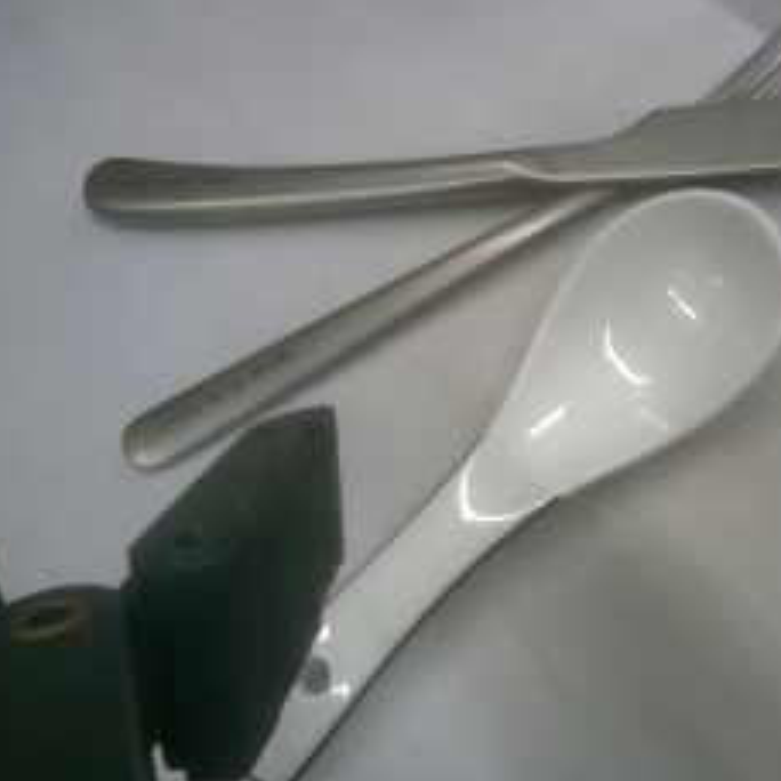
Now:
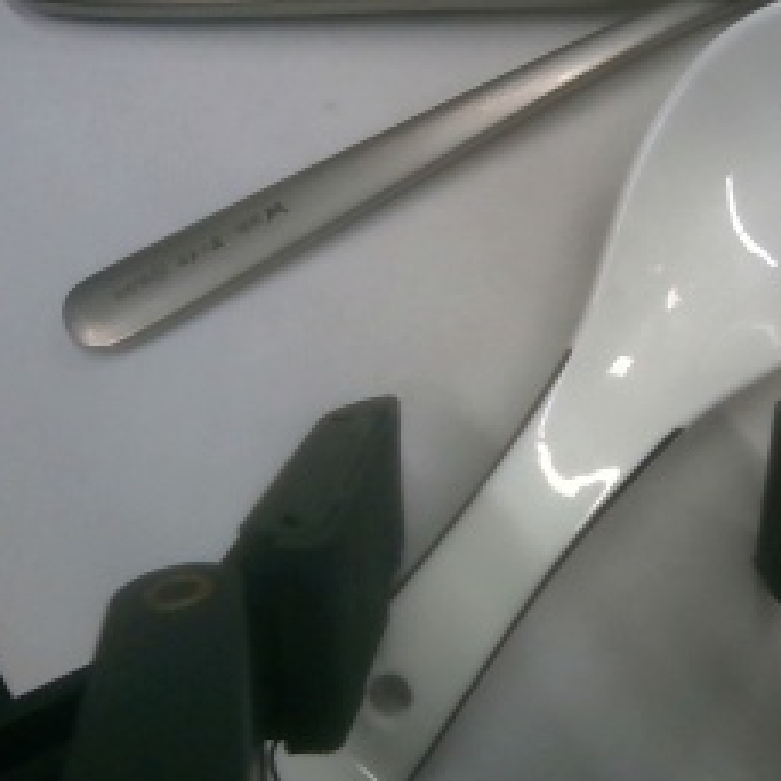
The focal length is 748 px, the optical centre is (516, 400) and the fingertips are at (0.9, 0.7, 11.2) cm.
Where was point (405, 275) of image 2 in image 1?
[377, 402]
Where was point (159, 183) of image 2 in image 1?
[196, 342]
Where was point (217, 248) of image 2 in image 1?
[237, 388]
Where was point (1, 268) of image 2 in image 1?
[78, 411]
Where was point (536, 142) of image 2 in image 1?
[479, 297]
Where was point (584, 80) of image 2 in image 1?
[515, 249]
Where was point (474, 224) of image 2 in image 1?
[429, 362]
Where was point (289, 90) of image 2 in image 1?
[294, 270]
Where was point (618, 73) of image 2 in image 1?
[542, 242]
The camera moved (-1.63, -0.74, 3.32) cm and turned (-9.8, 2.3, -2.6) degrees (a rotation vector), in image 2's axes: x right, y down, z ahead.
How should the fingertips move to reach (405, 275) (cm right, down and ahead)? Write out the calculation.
Match in image 1: (377, 402)
Lens distortion: small
Corrected for the turn = (377, 402) rotated by (9.8, -2.3, 2.6) degrees = (346, 265)
Disparity in x = 346 - 405 = -59 px
Pixels from centre = 346 - 516 = -170 px
Depth = (focal length × move right - pixels from centre × move ahead) / disparity = (748 × (-1.63) - (-170) × 3.32) / (-59) = (-1219.24 - (-564.4)) / (-59) = -654.84 / (-59) = 11.1 cm
Right of the camera = (x - centre x) × depth / focal length = (405 - 516) × 11.1 / 748 = -1.6 cm
Down from the camera = (y - centre y) × depth / focal length = (275 - 400) × 11.1 / 748 = -1.9 cm
From the fingertips = (right, down, depth) - fingertips = (-1.6, -1.9, 11.1) - (0.9, 0.7, 11.2) = (-2.5, -2.6, -0.1) cm
Between the fingers? no
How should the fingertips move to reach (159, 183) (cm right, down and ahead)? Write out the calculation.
Match in image 1: (196, 342)
Lens distortion: small
Corrected for the turn = (196, 342) rotated by (9.8, -2.3, 2.6) degrees = (155, 192)
Disparity in y = 192 - 183 = 9 px, too small to triangulate
Depth by eye ≈ 12.3 cm
Right of the camera = (x - centre x) × depth / focal length = (159 - 516) × 12.3 / 748 = -5.9 cm
Down from the camera = (y - centre y) × depth / focal length = (183 - 400) × 12.3 / 748 = -3.6 cm
From the fingertips = (right, down, depth) - fingertips = (-5.9, -3.6, 12.3) - (0.9, 0.7, 11.2) = (-6.8, -4.3, 1.1) cm
Between the fingers? no
